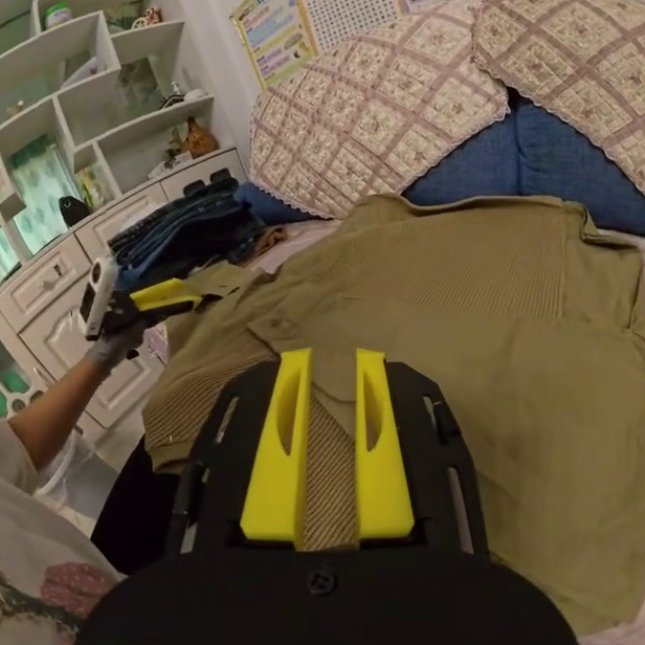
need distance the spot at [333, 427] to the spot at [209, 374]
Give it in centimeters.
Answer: 24.0 centimeters
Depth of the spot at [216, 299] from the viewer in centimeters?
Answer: 83.1 centimeters
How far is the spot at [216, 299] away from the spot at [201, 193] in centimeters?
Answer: 46.6 centimeters
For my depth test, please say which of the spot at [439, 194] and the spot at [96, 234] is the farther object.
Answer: the spot at [96, 234]
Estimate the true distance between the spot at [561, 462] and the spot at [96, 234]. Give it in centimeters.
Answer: 223.9 centimeters
